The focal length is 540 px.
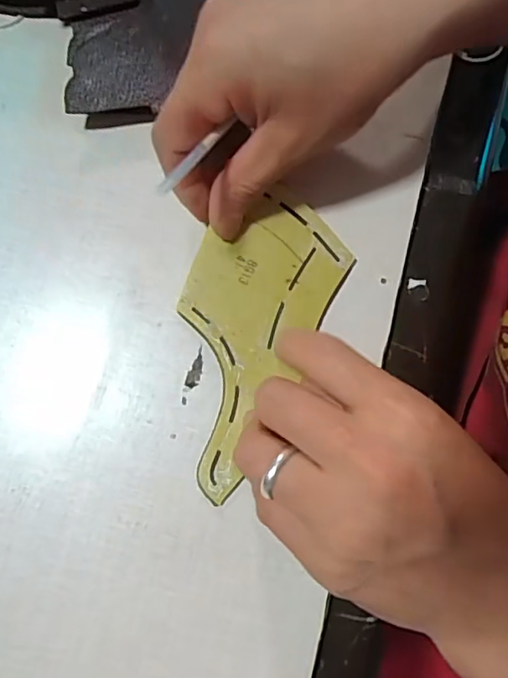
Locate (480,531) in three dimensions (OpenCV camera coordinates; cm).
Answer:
(7.7, 6.5, 18.4)

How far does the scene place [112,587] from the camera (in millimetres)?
245

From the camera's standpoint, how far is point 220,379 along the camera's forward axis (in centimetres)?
26.1

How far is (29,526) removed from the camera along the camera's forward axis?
0.816ft

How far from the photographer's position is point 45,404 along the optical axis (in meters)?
0.262

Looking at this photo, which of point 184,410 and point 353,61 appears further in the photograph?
point 184,410

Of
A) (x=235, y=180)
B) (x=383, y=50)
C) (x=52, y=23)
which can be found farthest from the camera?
(x=52, y=23)

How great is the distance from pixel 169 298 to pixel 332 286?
0.264 ft

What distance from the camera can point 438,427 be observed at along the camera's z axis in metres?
0.188

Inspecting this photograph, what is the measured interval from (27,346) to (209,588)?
14.4 centimetres

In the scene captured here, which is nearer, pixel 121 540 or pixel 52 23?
pixel 121 540

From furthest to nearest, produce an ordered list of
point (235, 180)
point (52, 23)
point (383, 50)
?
point (52, 23) > point (235, 180) > point (383, 50)

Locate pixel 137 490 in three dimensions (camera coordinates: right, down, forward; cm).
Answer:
(-5.4, 7.1, 25.3)

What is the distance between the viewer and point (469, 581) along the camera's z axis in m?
0.183

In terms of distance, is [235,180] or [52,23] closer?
[235,180]

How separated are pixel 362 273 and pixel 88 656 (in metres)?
0.217

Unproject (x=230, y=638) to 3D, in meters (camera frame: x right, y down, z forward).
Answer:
(-0.010, 0.133, 0.240)

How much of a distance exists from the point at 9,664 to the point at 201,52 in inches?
10.66

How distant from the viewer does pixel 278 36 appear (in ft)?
0.654

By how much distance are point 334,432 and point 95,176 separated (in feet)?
0.612

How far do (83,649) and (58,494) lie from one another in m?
0.068

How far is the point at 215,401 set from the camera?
260 millimetres

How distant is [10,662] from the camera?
241 millimetres
